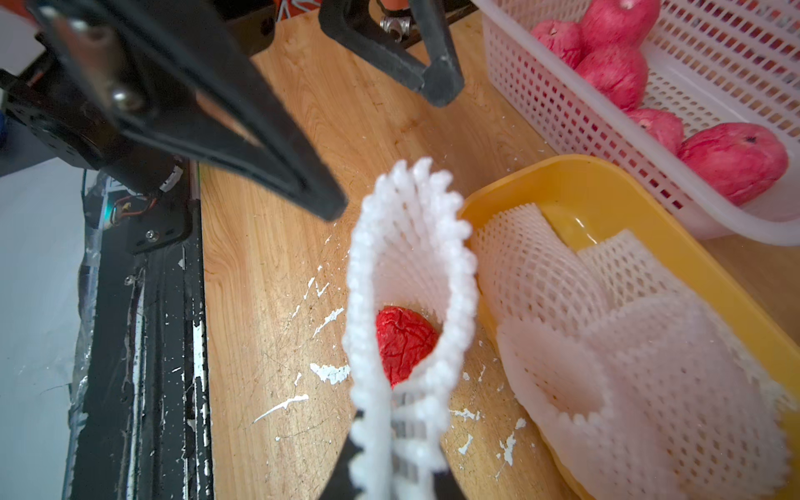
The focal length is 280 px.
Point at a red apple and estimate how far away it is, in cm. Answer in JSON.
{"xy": [618, 21], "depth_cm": 31.3}
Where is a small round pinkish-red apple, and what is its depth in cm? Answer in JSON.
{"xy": [556, 33], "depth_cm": 31.1}
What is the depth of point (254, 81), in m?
0.067
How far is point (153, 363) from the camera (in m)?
0.279
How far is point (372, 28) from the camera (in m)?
0.127
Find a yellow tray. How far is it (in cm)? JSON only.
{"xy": [590, 200], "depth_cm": 25.9}
